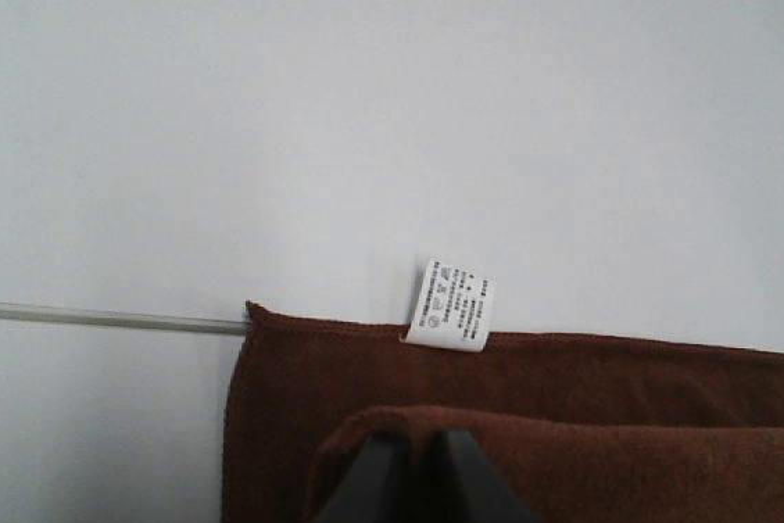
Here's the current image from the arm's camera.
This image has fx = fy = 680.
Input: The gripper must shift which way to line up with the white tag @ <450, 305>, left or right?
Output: right
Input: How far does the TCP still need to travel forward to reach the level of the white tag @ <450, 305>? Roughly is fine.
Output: 11 cm
